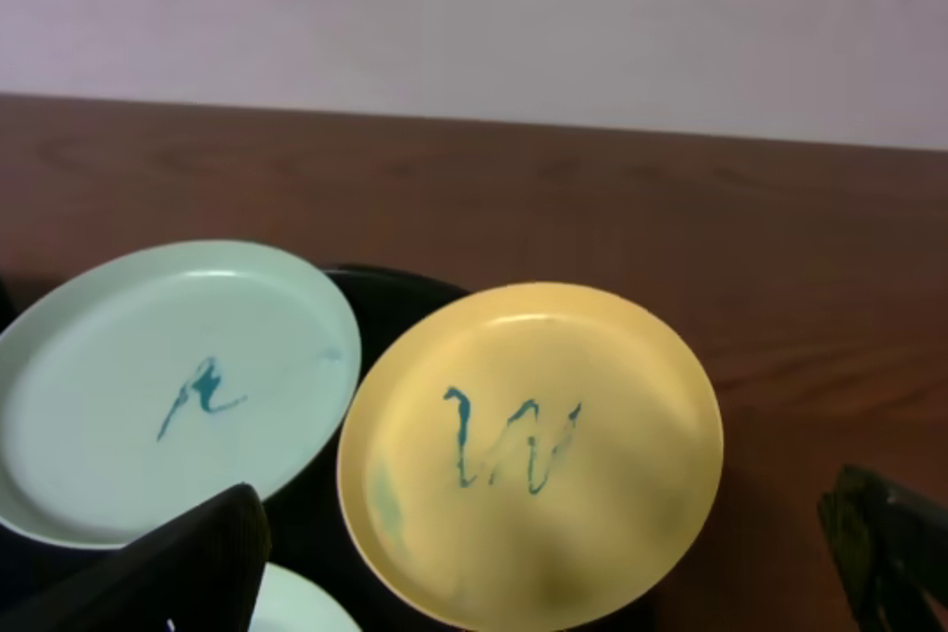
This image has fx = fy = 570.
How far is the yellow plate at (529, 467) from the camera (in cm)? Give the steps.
True span ≈ 18.1 cm
Edge pixels: (339, 456), (722, 456)
Apparent span = 722 - 339 = 383 px
Depth = focal length * true span / apparent span = 570 * 18.1 / 383 = 26.9 cm
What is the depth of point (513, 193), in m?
0.497
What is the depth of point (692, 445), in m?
0.269
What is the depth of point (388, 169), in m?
0.512
